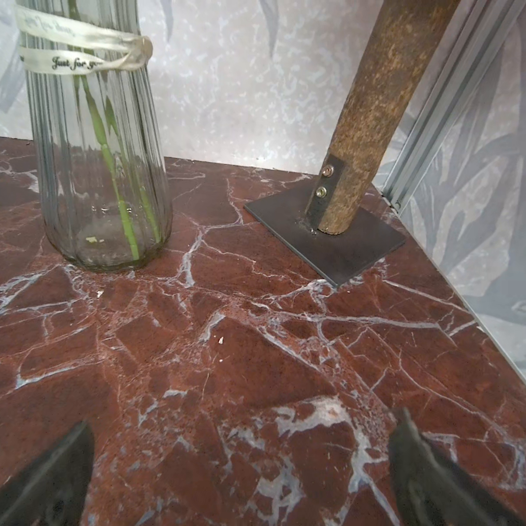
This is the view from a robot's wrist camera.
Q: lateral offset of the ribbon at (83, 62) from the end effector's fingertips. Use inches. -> Left 3.4 in.
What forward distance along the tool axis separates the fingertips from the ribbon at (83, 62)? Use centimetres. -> 12.6 cm.
